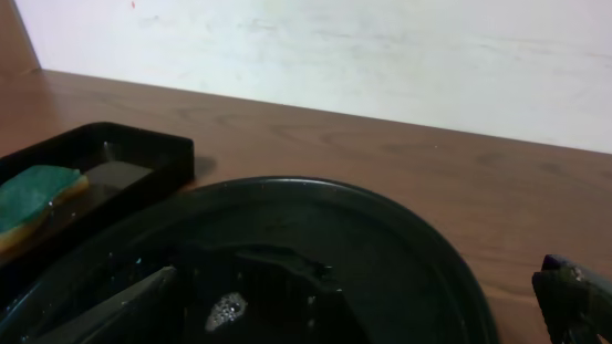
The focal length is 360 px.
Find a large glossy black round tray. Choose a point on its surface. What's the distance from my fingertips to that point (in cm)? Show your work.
Where the fingertips would meet: at (350, 291), depth ≈ 9.5 cm
Large glossy black round tray: at (352, 281), depth ≈ 31.4 cm
Forward = object depth - fingertip depth = 31.4 - 9.5 = 21.9 cm
Right of the fingertips ≈ 0.2 cm
Down from the fingertips ≈ 7.2 cm
Total distance = √(forward² + right² + down²) = √(21.9² + 0.2² + 7.2²) = 23.1 cm
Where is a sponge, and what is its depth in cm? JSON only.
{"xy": [45, 184], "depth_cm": 38.8}
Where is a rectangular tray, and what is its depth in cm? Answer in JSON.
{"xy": [134, 160], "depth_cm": 48.5}
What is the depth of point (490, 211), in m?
0.425
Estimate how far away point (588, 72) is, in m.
0.535
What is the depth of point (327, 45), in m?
0.608
